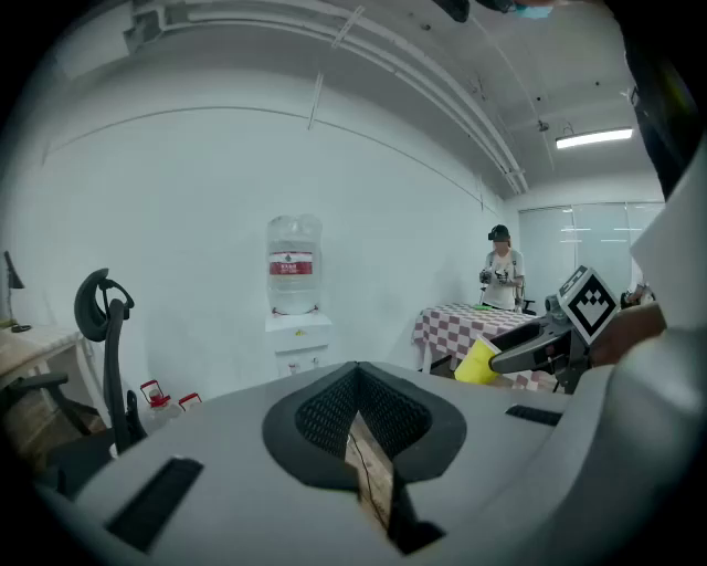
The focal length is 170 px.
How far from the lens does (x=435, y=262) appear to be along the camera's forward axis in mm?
1487

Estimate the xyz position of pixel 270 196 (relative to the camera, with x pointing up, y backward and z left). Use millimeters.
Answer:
(478, -801, 466)

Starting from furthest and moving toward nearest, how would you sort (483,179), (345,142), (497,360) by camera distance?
1. (483,179)
2. (345,142)
3. (497,360)

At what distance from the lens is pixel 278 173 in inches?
31.70

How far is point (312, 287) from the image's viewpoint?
29.35 inches

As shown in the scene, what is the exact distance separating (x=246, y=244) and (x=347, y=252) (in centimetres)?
58.6

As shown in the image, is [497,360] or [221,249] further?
[221,249]

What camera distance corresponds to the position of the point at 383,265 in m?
1.19

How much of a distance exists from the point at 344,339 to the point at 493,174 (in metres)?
3.42

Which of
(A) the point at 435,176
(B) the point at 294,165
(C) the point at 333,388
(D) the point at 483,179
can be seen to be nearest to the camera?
(C) the point at 333,388

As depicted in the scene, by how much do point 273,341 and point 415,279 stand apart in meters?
1.16

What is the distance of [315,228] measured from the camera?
2.475 ft

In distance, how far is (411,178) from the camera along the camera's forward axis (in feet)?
4.22

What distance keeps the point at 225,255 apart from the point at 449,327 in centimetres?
147.5

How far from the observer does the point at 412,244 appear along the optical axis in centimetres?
131.9

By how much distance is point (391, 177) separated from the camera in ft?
3.88

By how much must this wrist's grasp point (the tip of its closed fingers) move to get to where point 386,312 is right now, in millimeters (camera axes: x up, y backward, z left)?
(-169, -1126, -227)

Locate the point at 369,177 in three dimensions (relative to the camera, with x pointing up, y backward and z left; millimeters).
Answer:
(765, -1087, -106)

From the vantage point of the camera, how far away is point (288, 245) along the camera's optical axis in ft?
2.18

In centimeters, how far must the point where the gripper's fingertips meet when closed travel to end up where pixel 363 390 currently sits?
2.2

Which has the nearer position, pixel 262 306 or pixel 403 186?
pixel 262 306

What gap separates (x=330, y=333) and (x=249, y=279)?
1.684 ft

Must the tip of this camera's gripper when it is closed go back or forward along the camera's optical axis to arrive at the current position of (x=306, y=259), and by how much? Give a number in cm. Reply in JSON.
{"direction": "forward", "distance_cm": 59.1}

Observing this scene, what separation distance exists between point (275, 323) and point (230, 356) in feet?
1.40

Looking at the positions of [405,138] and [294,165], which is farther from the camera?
[405,138]

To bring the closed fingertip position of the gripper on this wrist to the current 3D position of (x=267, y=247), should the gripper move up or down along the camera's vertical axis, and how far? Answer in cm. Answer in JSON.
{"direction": "up", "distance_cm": 21.4}

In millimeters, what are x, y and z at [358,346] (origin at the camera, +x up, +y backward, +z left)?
(-455, -1147, -25)
